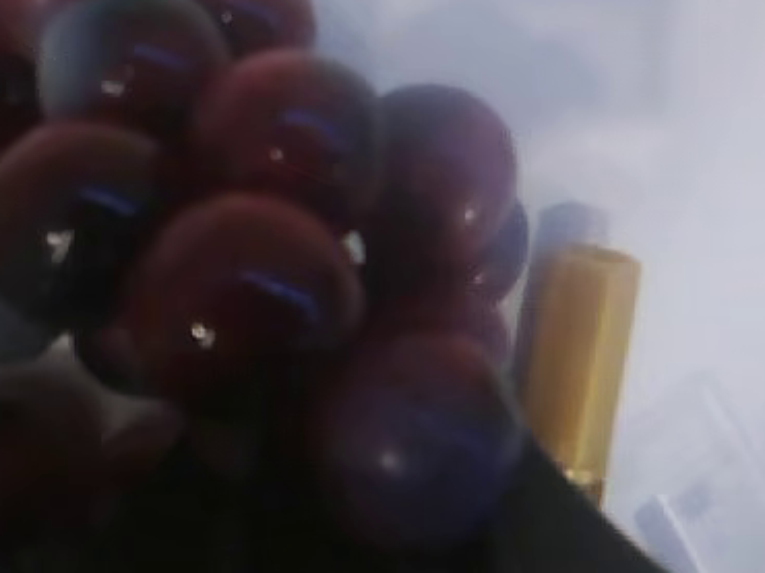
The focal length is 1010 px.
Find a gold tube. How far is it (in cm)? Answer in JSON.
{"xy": [584, 290], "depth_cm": 14.2}
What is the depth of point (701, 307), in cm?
16.0
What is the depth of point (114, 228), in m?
0.09
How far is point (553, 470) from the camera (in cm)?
9.4
